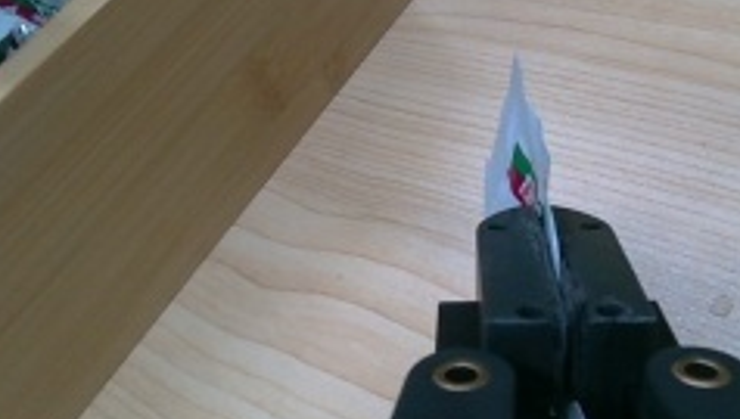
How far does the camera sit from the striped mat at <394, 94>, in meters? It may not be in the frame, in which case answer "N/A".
N/A
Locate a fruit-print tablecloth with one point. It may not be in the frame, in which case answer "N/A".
N/A
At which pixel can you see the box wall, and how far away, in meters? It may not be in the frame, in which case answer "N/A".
<107, 153>, 0.182 metres
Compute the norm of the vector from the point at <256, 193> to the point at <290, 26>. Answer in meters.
0.053 metres.
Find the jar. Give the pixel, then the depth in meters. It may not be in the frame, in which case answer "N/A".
N/A
